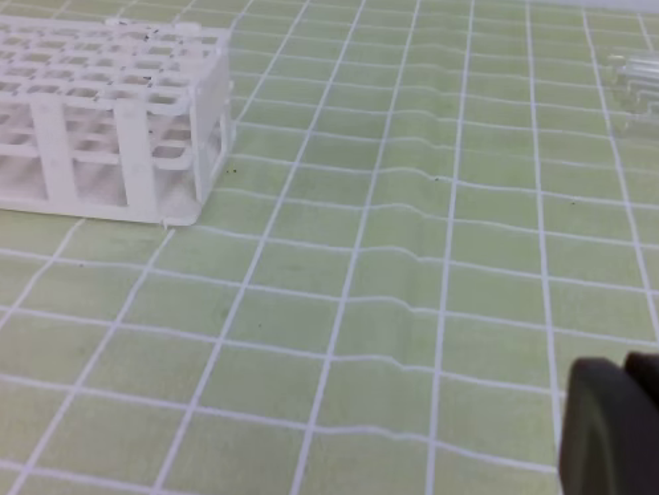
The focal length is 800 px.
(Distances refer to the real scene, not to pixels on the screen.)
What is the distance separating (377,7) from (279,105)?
0.211 m

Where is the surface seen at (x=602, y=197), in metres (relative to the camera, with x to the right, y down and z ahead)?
(0.151, -0.028, 0.450)

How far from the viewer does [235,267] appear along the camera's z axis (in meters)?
0.382

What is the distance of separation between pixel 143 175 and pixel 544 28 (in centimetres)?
40.6

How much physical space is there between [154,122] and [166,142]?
0.011 m

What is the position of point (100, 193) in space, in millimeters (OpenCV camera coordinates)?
(-115, -27, 405)

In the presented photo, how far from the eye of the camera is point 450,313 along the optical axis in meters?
0.362

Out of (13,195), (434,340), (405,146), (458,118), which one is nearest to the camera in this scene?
(434,340)

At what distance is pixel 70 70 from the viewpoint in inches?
15.98

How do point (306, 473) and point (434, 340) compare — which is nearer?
point (306, 473)

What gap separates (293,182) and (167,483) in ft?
0.685

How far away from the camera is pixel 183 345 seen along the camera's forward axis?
337mm

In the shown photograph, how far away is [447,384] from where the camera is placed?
32.6 centimetres

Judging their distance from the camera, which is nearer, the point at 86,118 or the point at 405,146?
the point at 86,118

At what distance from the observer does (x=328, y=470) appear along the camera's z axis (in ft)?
0.945

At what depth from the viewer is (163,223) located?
0.404 metres

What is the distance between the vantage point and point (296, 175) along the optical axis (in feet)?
1.490

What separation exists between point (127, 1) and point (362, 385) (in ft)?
1.547

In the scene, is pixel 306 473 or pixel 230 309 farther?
pixel 230 309

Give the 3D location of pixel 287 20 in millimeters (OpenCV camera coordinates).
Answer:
(-34, -184, 654)

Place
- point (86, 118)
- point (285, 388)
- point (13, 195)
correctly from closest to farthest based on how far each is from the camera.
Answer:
point (285, 388) → point (86, 118) → point (13, 195)

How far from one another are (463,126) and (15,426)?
32.7cm

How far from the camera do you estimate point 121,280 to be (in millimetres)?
370
